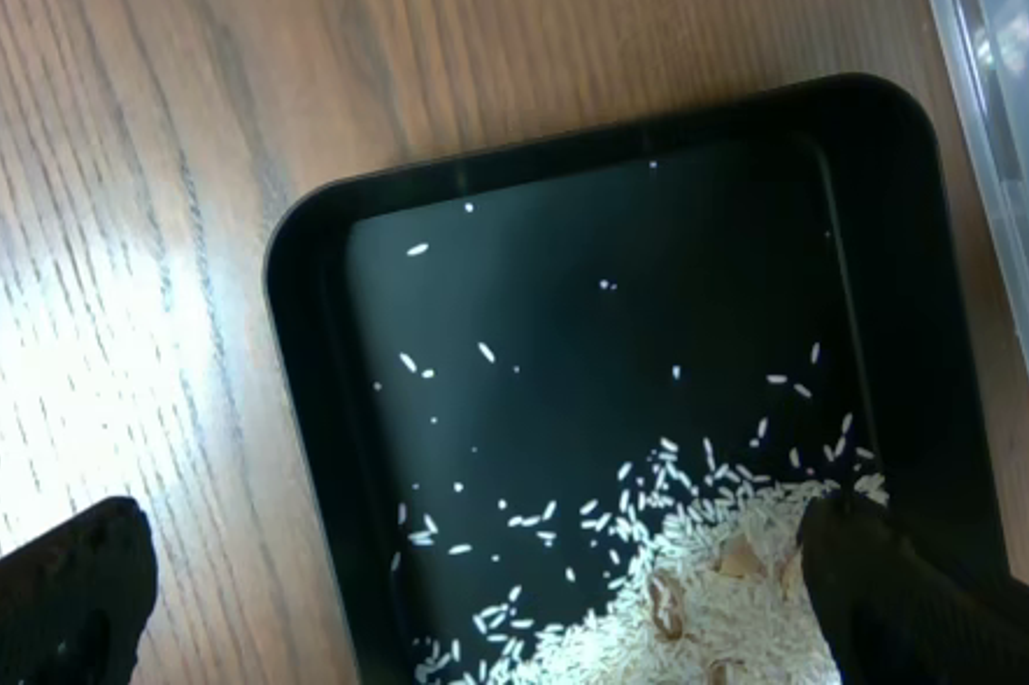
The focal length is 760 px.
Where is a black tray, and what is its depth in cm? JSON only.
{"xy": [755, 210], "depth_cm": 24.2}
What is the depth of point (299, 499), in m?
0.24
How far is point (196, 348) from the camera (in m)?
0.23
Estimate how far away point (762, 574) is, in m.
0.24
